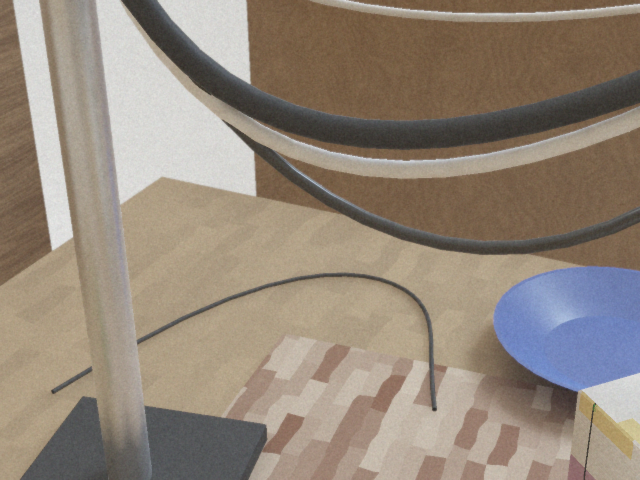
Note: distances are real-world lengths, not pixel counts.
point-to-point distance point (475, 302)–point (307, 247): 14.7cm
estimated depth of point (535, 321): 71.0cm
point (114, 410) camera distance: 53.7cm
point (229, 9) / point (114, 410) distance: 334.8cm
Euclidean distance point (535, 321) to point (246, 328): 19.6cm
